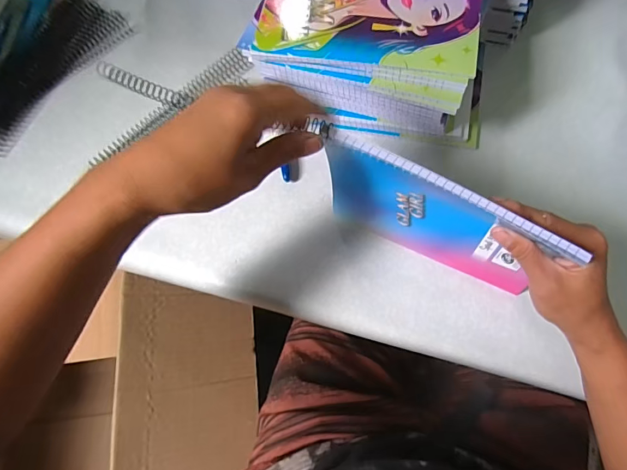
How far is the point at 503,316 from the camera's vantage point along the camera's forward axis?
355mm

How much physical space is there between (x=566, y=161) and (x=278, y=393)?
44.2 cm

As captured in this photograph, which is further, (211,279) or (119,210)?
(211,279)

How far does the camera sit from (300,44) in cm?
35.0

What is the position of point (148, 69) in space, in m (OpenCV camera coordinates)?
(-0.191, -0.201, 0.507)

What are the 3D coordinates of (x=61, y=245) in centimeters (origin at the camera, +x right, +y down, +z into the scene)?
(-12.8, 0.4, 23.3)

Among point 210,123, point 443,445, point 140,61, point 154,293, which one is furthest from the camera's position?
point 154,293

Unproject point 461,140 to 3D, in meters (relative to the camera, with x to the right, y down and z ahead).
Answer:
(0.162, -0.103, 0.406)

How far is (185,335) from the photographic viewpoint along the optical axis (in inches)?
22.65

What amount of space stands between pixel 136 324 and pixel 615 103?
639 mm

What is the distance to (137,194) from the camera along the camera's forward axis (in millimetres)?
232

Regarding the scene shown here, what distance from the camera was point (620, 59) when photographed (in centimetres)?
42.1

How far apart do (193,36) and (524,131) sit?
1.363ft

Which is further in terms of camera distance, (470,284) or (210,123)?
(470,284)

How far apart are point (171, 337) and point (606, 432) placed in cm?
49.4

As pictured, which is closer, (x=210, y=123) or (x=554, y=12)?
(x=210, y=123)

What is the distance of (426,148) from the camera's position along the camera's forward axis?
42.2cm

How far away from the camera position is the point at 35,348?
0.259m

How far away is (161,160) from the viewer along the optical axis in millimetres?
228

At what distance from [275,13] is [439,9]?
0.150m

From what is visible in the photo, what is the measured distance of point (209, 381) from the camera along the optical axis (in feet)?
1.867

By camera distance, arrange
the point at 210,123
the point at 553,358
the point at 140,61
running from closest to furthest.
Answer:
the point at 210,123 < the point at 553,358 < the point at 140,61

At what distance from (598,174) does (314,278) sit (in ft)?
1.058
